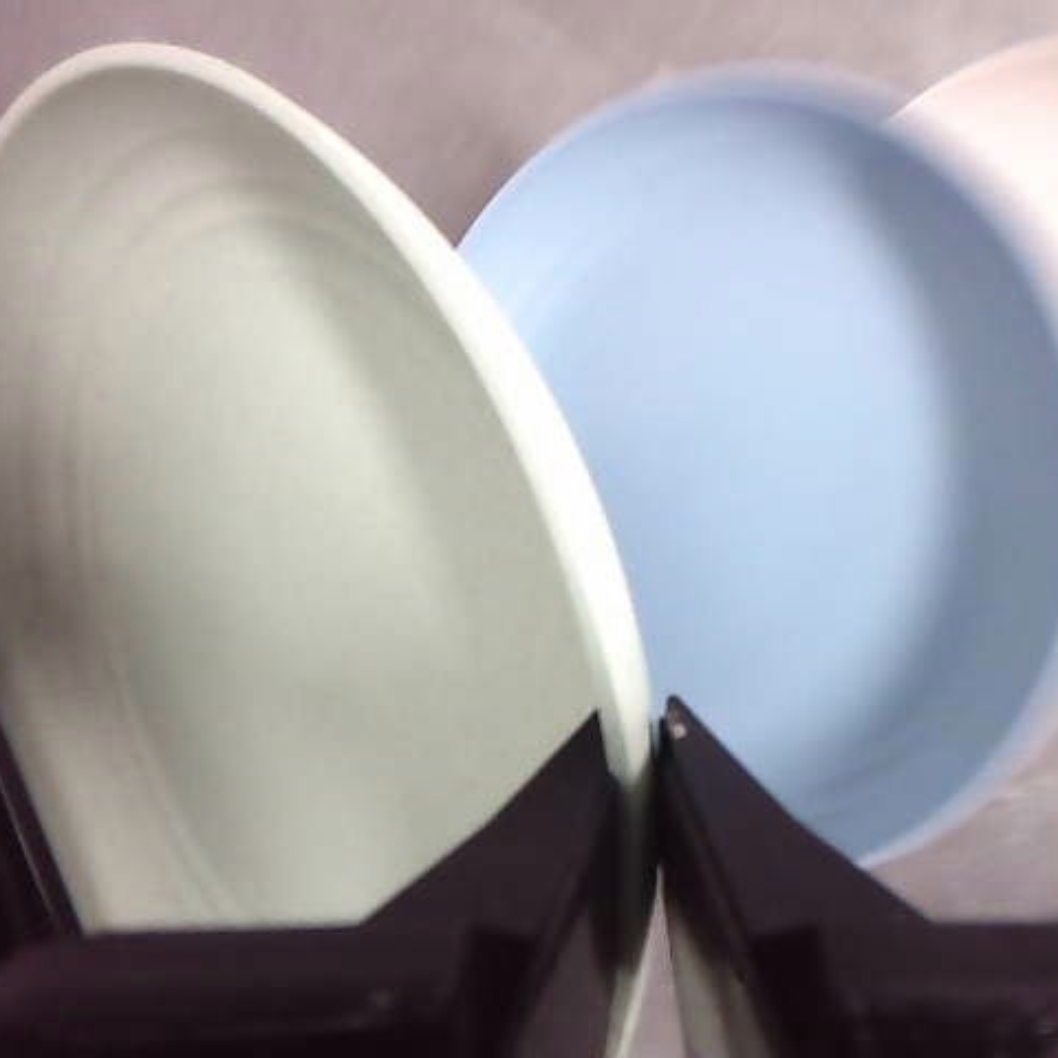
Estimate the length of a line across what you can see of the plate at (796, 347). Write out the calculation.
True size ≈ 18.2 cm
Edges: (672, 84), (978, 797)
Size in the image = √((978 - 672)² + (797 - 84)²) = 776 px
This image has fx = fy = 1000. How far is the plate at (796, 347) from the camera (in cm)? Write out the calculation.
Depth = focal length · true size / size in the image = 1000 · 18.2 / 776 = 23.5 cm
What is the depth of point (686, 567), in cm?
28.7
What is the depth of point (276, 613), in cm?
18.1
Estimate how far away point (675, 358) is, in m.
0.278
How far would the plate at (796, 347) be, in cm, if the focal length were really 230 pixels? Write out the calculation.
Depth = focal length · true size / size in the image = 230 · 18.2 / 776 = 5.4 cm
